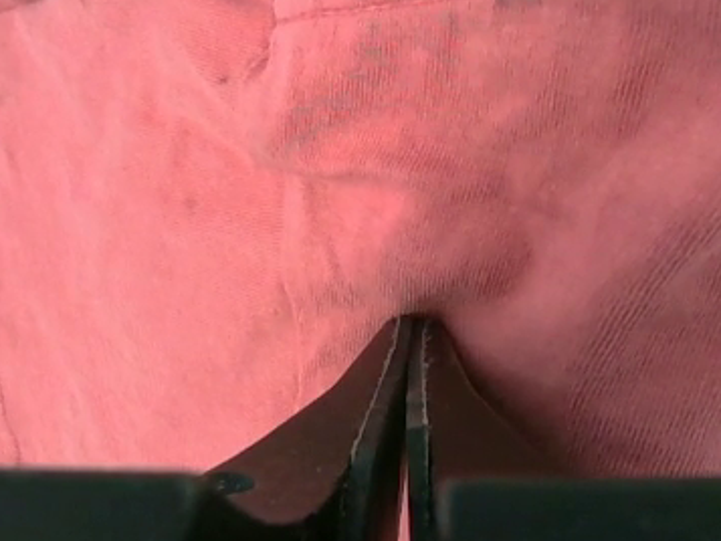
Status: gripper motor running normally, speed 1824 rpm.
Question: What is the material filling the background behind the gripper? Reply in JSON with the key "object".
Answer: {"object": "reddish-pink fabric"}

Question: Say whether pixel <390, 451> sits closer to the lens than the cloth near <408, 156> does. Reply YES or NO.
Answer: YES

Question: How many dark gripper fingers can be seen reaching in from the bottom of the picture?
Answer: Two

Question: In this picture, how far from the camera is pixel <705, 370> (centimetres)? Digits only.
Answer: 11.3

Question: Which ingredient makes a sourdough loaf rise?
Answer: Sourdough starter (wild yeast)

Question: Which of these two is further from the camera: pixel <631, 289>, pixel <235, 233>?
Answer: pixel <235, 233>

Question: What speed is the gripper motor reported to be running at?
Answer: 1824 rpm

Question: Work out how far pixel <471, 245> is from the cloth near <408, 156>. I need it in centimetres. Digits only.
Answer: 1.8

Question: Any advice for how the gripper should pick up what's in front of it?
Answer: Pinch a fold and lift gently

